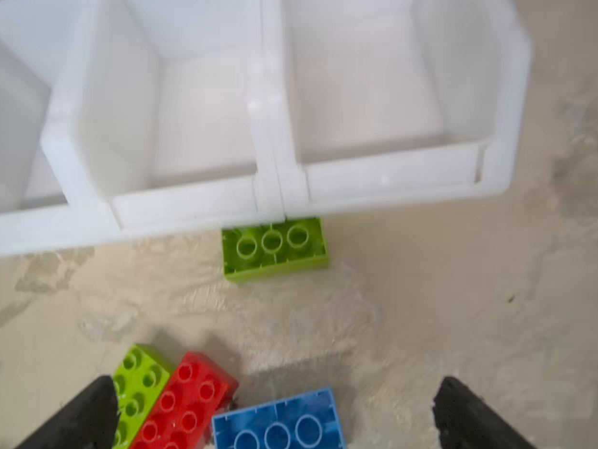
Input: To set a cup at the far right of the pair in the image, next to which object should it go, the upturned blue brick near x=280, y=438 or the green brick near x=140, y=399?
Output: the upturned blue brick
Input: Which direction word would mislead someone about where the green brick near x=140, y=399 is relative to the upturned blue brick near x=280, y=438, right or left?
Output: right
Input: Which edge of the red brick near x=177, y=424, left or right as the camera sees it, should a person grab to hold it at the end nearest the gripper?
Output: right
